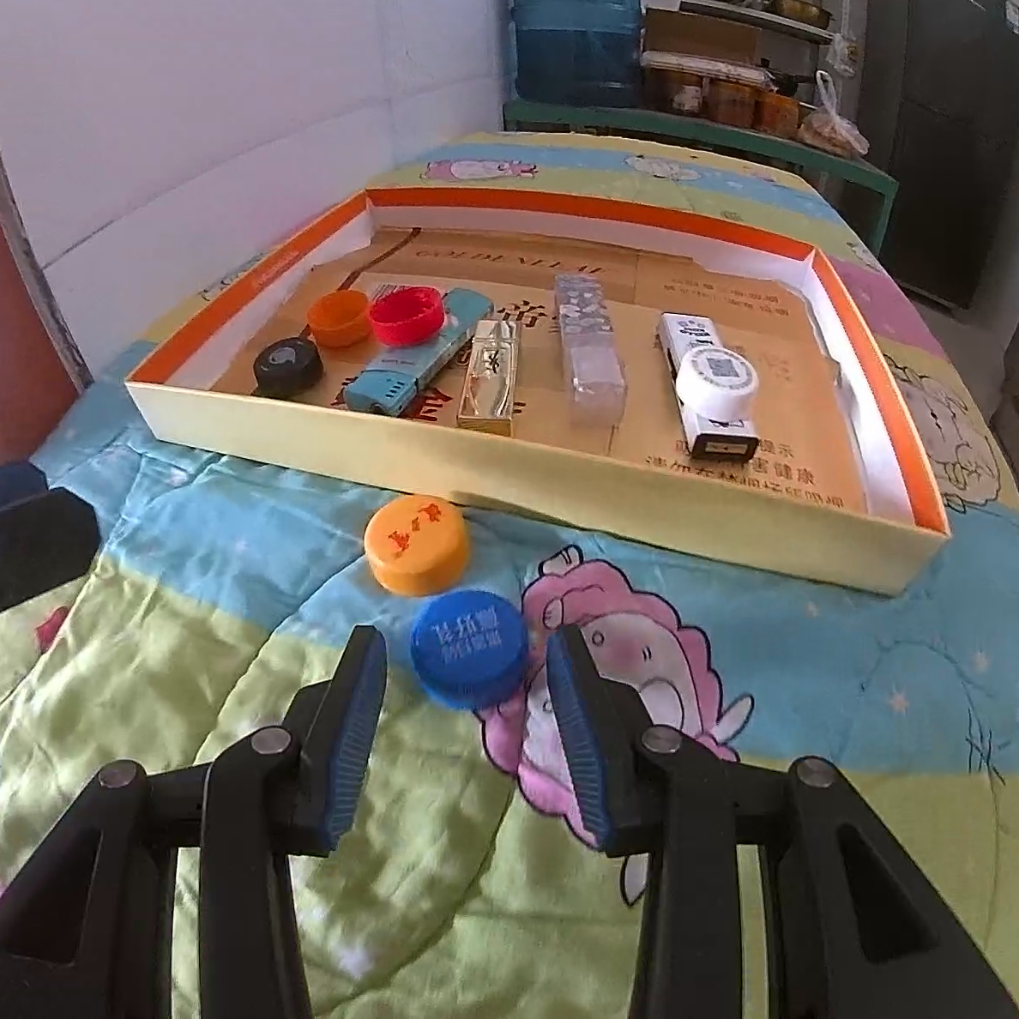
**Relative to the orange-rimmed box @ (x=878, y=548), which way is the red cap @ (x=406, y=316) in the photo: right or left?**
left

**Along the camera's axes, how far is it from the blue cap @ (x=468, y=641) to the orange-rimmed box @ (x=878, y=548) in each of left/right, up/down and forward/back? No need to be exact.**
0.12 m right, then 0.02 m up, then 0.00 m back

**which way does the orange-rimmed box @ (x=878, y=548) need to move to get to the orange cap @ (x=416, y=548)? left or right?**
left

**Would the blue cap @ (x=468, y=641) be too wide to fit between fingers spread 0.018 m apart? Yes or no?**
yes

